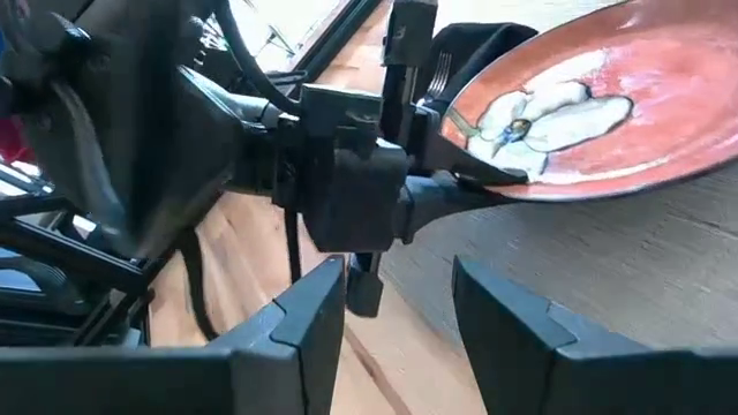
Prompt: what depth is the spot at 669,325 at
Report lengths in mm. Answer in a sentence.
Response: It's roughly 182 mm from the lens.

Prompt: So how far away from us is the spot at 110,157 in this picture? Report lengths in mm. Tell me briefly.
Response: Estimated at 127 mm.

Prompt: Quick one: depth of the spot at 503,42? Report lengths in mm. Tell me briefly.
Response: 343 mm, roughly.

Prompt: please estimate depth for the spot at 108,39
Report lengths in mm. Answer in a sentence.
Response: I'd estimate 120 mm.

Prompt: From this vantage point, how far off is the spot at 356,36? Report lengths in mm. Answer in a sentence.
Response: It's roughly 639 mm from the lens.

Prompt: Which of the two, the spot at 514,345 or the spot at 574,83, is further from the camera? Answer in a sentence.
Response: The farther one is the spot at 574,83.

